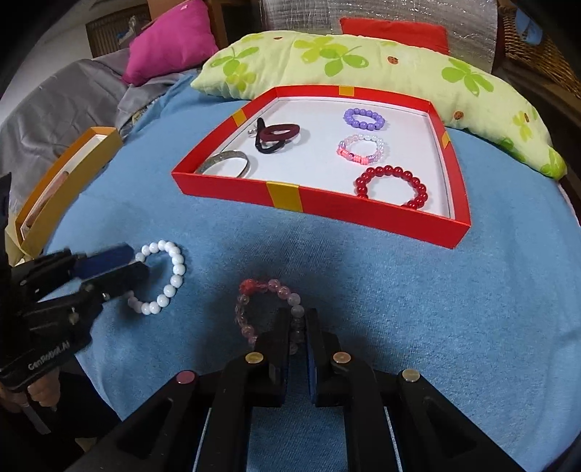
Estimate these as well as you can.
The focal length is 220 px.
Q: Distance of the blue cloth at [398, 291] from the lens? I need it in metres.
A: Depth: 0.131 metres.
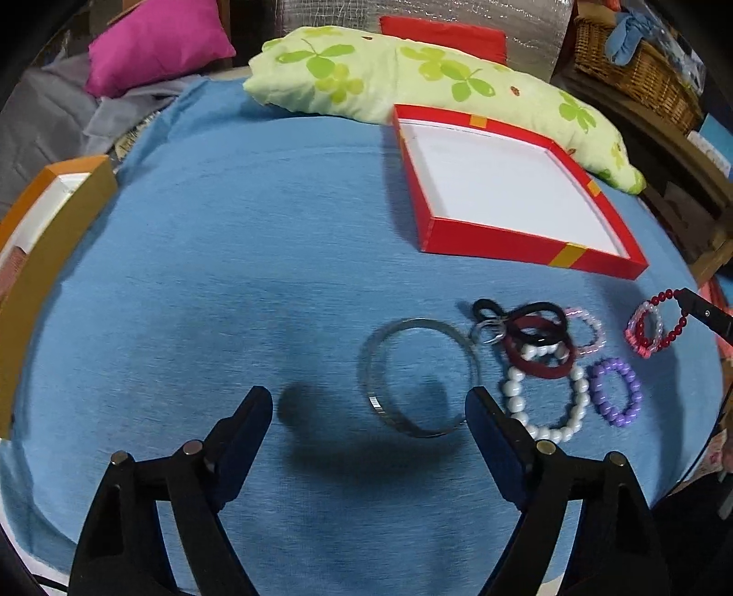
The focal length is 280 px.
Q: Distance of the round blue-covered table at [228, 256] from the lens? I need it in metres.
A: Depth: 0.177 metres.
